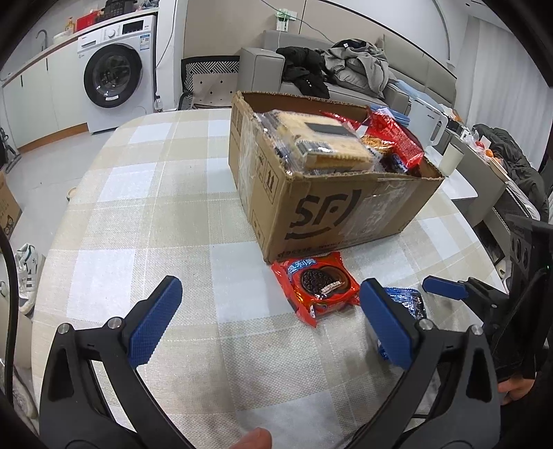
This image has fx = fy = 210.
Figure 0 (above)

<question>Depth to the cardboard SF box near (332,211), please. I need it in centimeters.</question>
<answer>17.9 centimeters.</answer>
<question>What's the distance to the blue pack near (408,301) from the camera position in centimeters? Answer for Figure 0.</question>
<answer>15.1 centimeters.</answer>
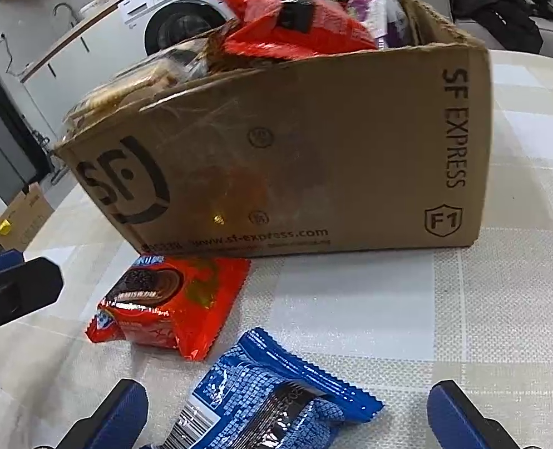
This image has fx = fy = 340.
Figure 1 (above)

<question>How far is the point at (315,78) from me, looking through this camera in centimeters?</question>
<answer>11.4 centimeters.</answer>
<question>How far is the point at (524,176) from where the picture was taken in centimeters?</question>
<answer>18.3 centimeters.</answer>
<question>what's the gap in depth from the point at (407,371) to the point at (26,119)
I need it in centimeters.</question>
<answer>218.5 centimeters.</answer>
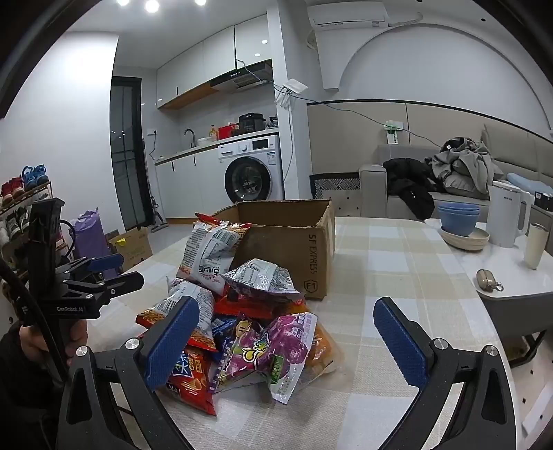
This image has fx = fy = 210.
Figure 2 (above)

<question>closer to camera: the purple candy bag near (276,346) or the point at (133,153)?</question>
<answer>The purple candy bag near (276,346).</answer>
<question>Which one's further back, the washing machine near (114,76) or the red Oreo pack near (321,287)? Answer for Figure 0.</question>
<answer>The washing machine.</answer>
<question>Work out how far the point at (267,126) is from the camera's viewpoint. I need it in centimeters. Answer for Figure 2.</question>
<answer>227.7 centimeters.</answer>
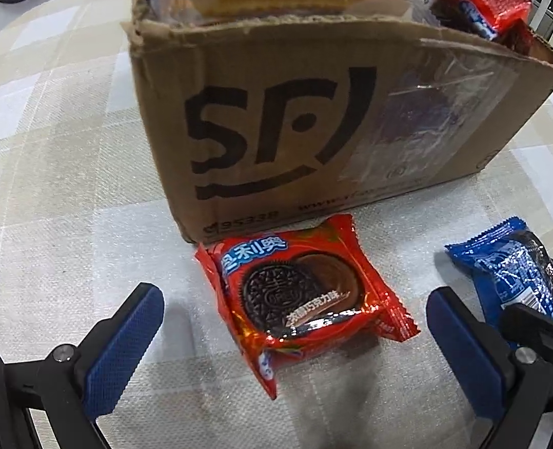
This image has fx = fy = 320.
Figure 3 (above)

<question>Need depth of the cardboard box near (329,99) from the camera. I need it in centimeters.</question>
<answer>9.4 centimeters.</answer>
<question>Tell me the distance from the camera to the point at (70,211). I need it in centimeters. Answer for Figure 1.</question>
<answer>40.8 centimeters.</answer>
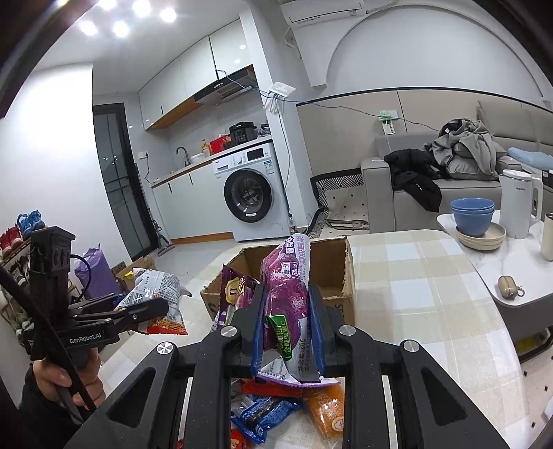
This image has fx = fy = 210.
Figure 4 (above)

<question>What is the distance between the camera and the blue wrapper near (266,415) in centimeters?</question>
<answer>17.9 centimeters.</answer>
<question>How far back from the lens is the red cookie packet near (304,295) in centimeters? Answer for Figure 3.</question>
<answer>12.8 centimeters.</answer>
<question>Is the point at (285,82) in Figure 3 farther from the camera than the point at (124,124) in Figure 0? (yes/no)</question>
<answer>No.</answer>
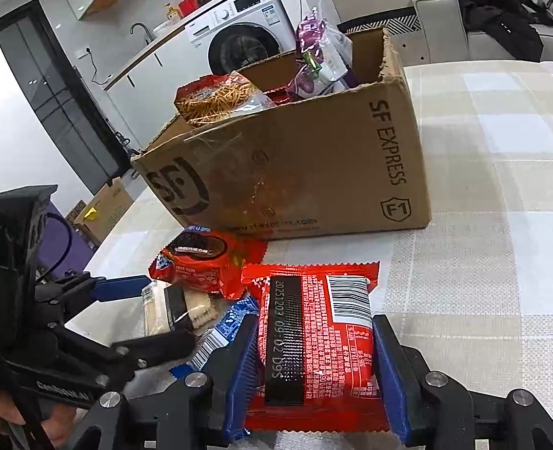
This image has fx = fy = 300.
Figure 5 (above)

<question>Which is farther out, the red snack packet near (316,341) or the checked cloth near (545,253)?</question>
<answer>The checked cloth.</answer>
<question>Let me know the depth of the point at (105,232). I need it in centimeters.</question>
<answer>152.4 centimeters.</answer>
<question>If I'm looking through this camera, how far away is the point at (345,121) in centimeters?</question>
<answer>14.9 centimeters.</answer>
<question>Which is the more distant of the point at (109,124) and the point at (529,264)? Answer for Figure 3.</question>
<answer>The point at (109,124).</answer>
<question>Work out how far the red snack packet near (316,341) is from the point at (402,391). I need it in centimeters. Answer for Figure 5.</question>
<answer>3.7 centimeters.</answer>
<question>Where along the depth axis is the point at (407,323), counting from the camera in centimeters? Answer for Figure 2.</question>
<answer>7.4 centimeters.</answer>
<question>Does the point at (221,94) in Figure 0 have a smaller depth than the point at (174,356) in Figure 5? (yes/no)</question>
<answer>No.</answer>
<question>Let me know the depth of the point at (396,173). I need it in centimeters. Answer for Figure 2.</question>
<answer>150.4 centimeters.</answer>
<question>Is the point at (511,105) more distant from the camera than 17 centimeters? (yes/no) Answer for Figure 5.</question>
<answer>Yes.</answer>
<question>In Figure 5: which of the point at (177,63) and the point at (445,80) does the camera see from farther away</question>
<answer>The point at (177,63).</answer>
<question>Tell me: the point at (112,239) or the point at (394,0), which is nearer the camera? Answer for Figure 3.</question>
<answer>The point at (394,0).</answer>
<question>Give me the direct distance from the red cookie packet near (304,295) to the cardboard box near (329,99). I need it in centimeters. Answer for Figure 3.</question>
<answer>7.7 centimeters.</answer>
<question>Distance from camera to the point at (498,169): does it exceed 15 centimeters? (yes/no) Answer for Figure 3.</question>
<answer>Yes.</answer>
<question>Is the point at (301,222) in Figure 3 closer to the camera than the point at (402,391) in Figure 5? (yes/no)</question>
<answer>No.</answer>
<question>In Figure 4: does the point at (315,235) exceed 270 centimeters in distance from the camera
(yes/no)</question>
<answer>No.</answer>
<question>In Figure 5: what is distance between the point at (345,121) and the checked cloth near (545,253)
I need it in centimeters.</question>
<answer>14.7 centimeters.</answer>
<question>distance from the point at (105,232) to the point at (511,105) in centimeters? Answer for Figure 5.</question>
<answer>179.5 centimeters.</answer>
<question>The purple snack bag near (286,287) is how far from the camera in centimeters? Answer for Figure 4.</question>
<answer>11.1 centimeters.</answer>
